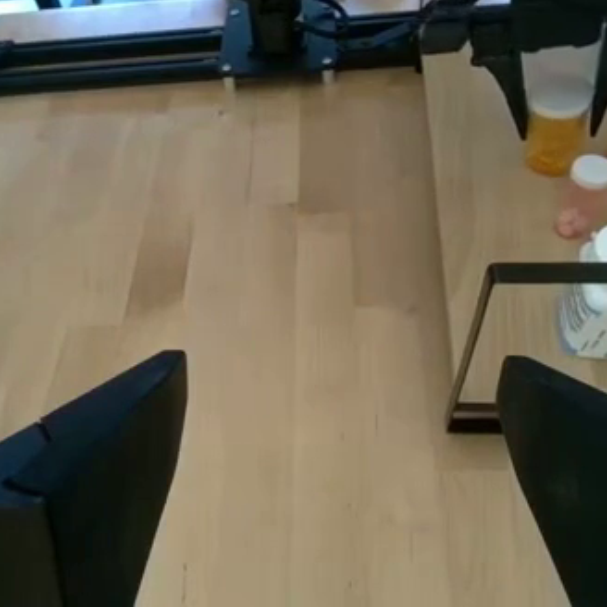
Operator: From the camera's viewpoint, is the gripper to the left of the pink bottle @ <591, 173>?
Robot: Yes.
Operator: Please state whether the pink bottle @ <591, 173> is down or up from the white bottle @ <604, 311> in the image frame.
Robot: Up.
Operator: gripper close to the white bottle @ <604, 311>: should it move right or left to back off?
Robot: Left.
